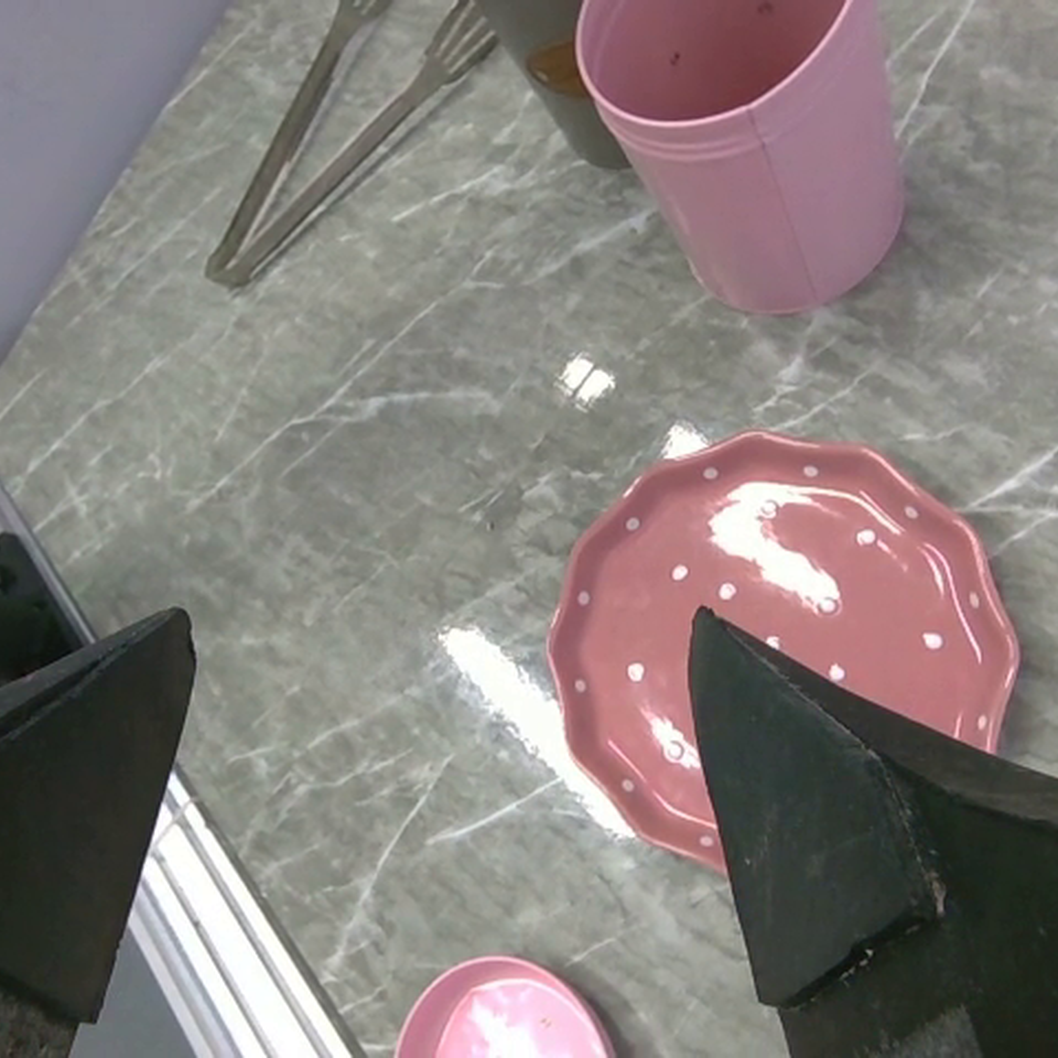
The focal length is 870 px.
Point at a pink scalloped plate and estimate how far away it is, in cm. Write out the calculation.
Position in the image: (810, 541)
Opposite edges: (564, 723), (977, 540)
Apparent span = sqrt((977 - 564)**2 + (723 - 540)**2) = 452 px
True span ~ 19.4 cm
Distance = focal length * true span / apparent span = 870 * 19.4 / 452 = 37.3 cm
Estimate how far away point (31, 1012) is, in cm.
9.6
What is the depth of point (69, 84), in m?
0.71
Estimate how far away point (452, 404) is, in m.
0.52
